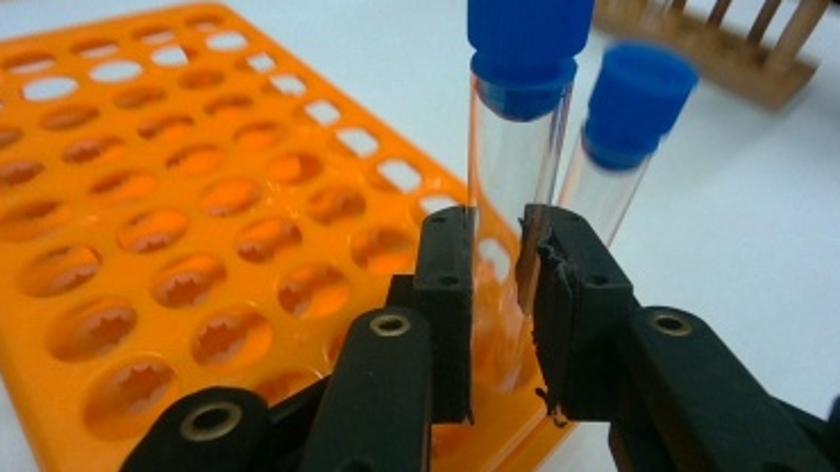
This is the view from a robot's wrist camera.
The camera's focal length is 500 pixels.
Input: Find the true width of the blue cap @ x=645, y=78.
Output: 1.3 cm
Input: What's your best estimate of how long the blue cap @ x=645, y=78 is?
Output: 1.9 cm
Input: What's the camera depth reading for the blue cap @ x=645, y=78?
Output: 7.4 cm
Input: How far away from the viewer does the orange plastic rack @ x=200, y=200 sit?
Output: 14.5 cm
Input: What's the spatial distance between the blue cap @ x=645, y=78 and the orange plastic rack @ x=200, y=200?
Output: 12.7 cm
